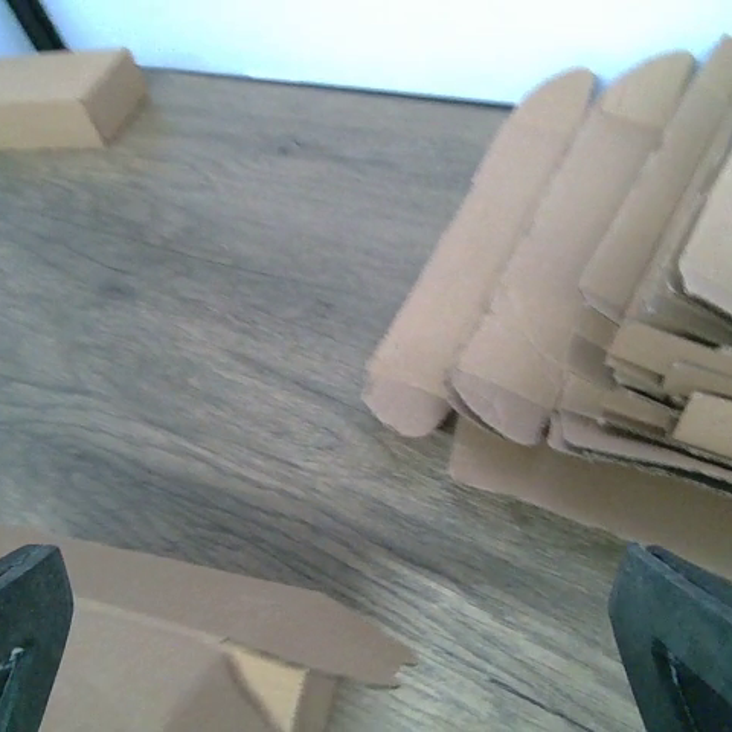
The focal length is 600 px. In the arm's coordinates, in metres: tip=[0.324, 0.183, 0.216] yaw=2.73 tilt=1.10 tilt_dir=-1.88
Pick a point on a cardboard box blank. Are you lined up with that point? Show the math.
Cardboard box blank: pixel (447, 301)
Where the gripper would land if lowered straight down: (432, 728)
Error right in the picture ≈ 0.033 m
Error up in the picture ≈ 0.235 m
Picture right, in the arm's axes = (cos(yaw), sin(yaw)) = (cos(2.73), sin(2.73)) = (-0.916, 0.400)
Picture up, in the arm's axes = (-sin(yaw), cos(yaw)) = (-0.400, -0.916)
Move = error right × picture right + error up × picture up = 0.033 × (-0.916, 0.400) + 0.235 × (-0.400, -0.916) = (-0.124, -0.202) m
Goal = tip + move = (0.324, 0.183) + (-0.124, -0.202) = (0.200, -0.019) m
Distance to move = √((-0.124)² + (-0.202)²) = 0.237 m
Lined up (within 0.02 m)? 0.237 ≥ 0.02, so no
